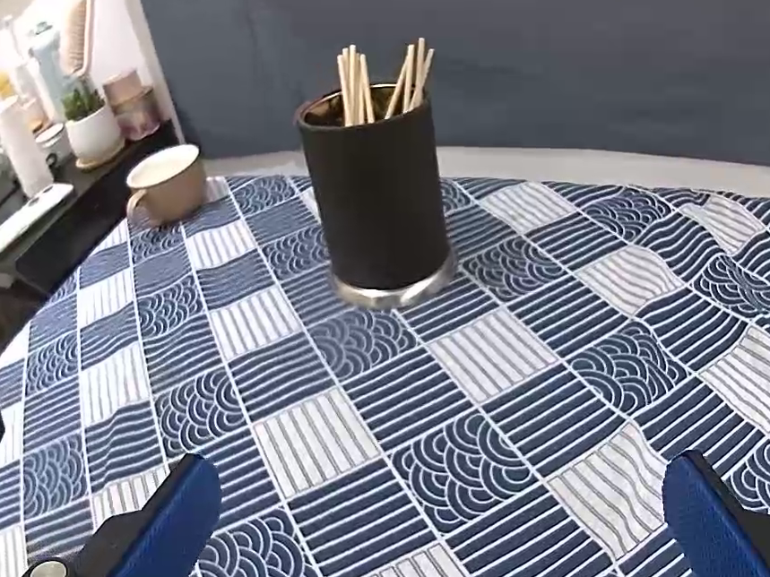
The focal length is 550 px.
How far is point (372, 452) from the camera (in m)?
0.362
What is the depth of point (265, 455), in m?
0.368
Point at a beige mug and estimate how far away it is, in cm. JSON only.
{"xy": [168, 183], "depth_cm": 58.8}
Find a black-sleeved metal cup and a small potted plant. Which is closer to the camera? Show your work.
Black-sleeved metal cup: pixel (373, 175), depth ~ 39.8 cm
Small potted plant: pixel (94, 134), depth ~ 64.1 cm
Depths: 39.8 < 64.1
Closer to the camera: black-sleeved metal cup
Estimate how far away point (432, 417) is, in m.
0.379
